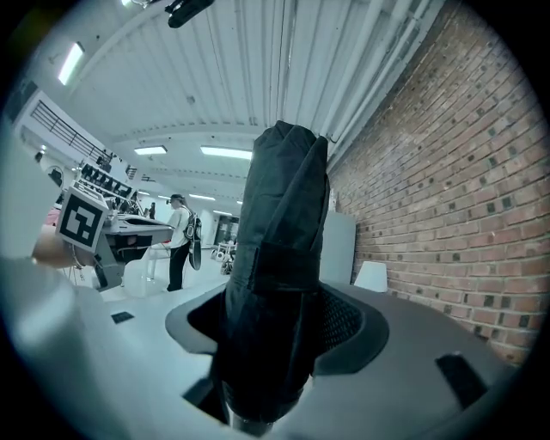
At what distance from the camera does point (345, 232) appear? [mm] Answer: 1039 millimeters
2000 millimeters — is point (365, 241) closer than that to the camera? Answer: yes
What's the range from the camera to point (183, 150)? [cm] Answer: 256.4 centimeters
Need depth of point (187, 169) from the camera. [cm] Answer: 349.4 centimeters
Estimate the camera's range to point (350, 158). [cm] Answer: 139.5 centimeters
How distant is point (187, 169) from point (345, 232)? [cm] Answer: 448.3 centimeters
